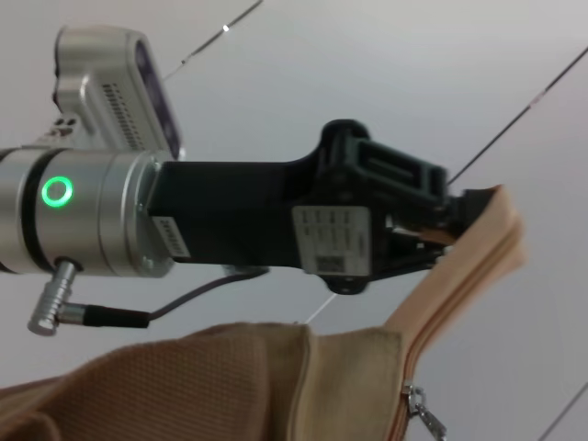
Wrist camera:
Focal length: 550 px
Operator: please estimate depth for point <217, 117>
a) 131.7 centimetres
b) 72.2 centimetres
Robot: b)
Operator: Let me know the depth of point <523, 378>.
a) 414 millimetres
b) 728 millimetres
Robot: b)
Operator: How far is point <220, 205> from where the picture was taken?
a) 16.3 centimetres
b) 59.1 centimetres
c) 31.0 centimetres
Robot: c)
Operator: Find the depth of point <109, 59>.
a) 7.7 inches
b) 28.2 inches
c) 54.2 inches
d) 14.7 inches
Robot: d)
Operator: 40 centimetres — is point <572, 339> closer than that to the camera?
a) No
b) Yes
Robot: a)
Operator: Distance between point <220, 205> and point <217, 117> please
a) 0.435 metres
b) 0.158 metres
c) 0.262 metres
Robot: a)
